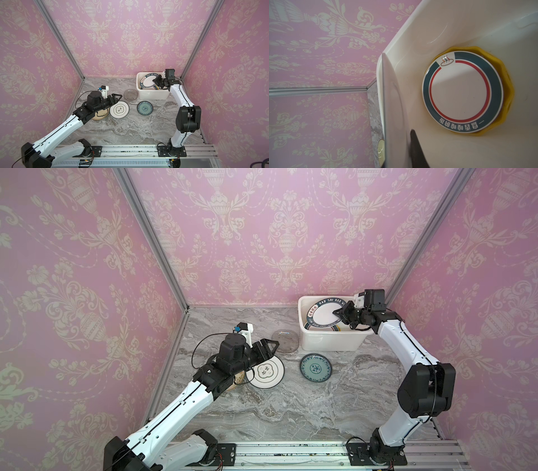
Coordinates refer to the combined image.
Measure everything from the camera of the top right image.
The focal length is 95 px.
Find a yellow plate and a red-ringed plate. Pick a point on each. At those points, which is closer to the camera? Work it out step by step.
Yellow plate: at (508, 90), depth ≈ 16.4 cm
Red-ringed plate: at (460, 93), depth ≈ 23.0 cm
Depths: 16.4 < 23.0
Answer: yellow plate
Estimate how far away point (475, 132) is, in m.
0.201
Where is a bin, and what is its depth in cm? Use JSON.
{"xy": [436, 29], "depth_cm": 17.6}
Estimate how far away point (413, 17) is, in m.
0.150
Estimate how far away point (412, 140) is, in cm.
7.7
